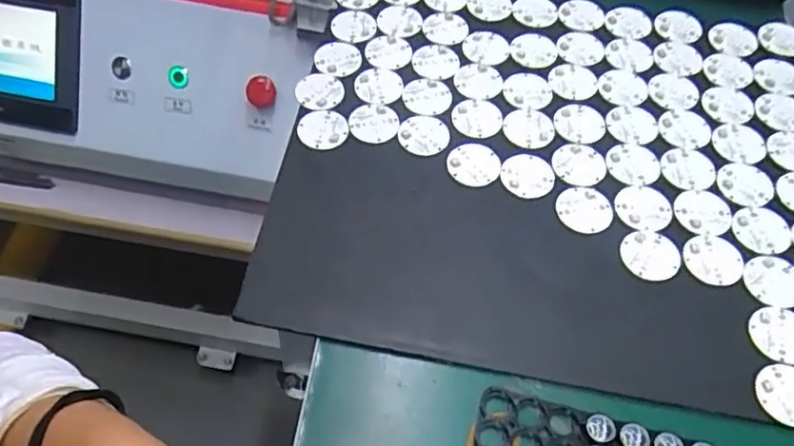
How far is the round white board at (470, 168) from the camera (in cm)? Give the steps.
Edge pixels: (446, 165), (501, 165)
True size ≈ 4.1 cm
Size in pixels = 501 - 446 = 55 px
Focal length ≈ 620 px
Depth = focal length * true size / size in pixels = 620 * 4.1 / 55 = 46.2 cm
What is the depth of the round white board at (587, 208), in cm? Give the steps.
Edge pixels: (555, 211), (613, 211)
True size ≈ 4.1 cm
Size in pixels = 613 - 555 = 58 px
Depth = focal length * true size / size in pixels = 620 * 4.1 / 58 = 43.8 cm
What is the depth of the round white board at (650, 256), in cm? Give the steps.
Edge pixels: (620, 256), (680, 256)
True size ≈ 4.2 cm
Size in pixels = 680 - 620 = 60 px
Depth = focal length * true size / size in pixels = 620 * 4.2 / 60 = 43.4 cm
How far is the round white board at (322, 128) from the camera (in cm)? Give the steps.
Edge pixels: (296, 130), (349, 130)
True size ≈ 4.1 cm
Size in pixels = 349 - 296 = 53 px
Depth = focal length * true size / size in pixels = 620 * 4.1 / 53 = 48.0 cm
